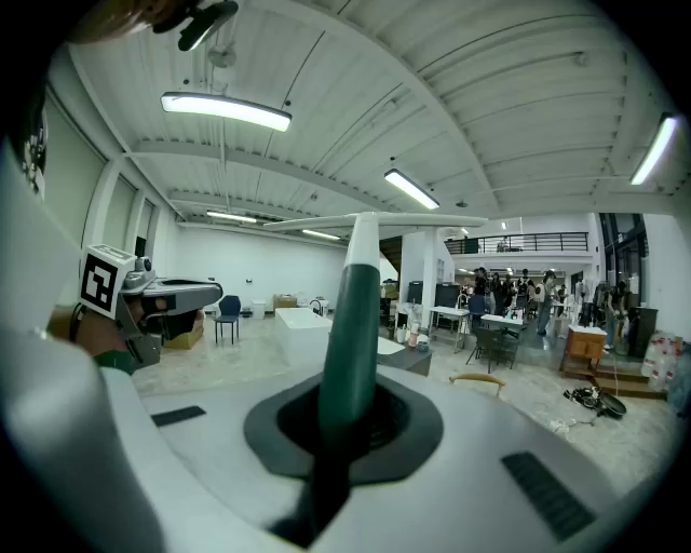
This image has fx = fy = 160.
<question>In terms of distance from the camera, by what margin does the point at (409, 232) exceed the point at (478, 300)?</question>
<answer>Roughly 1.15 meters</answer>
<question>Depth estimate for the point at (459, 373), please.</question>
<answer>Roughly 2.00 meters</answer>
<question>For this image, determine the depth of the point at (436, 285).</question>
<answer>Roughly 3.69 meters</answer>
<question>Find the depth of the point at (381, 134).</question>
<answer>Roughly 1.47 meters</answer>
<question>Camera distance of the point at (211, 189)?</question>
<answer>Roughly 2.48 meters</answer>
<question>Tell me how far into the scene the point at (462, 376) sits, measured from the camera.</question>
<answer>Roughly 0.89 meters</answer>
